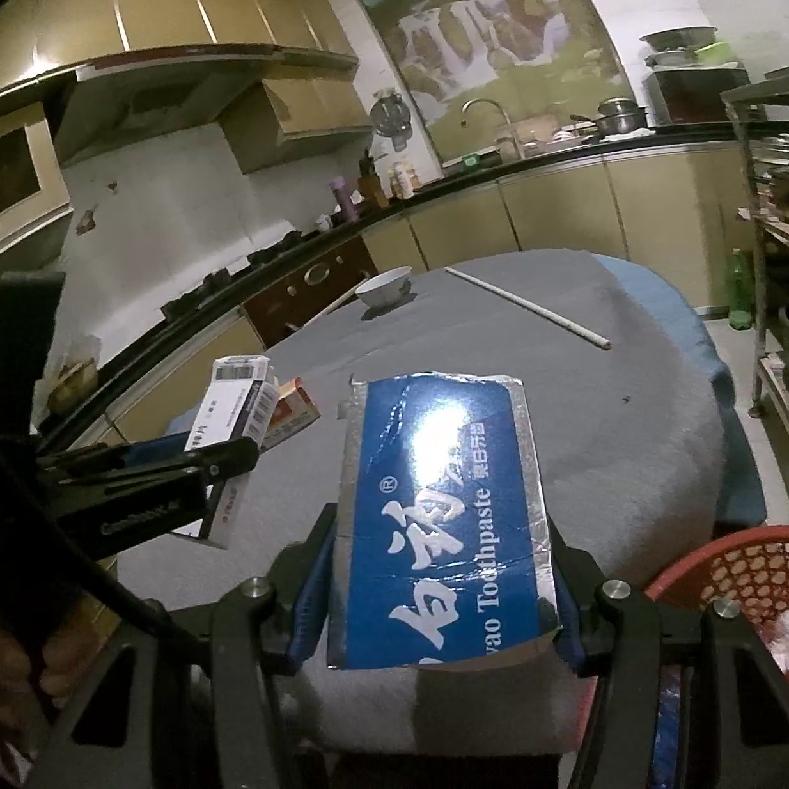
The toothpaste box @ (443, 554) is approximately 5 cm in width.
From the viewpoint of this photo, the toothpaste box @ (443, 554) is 9 cm away.
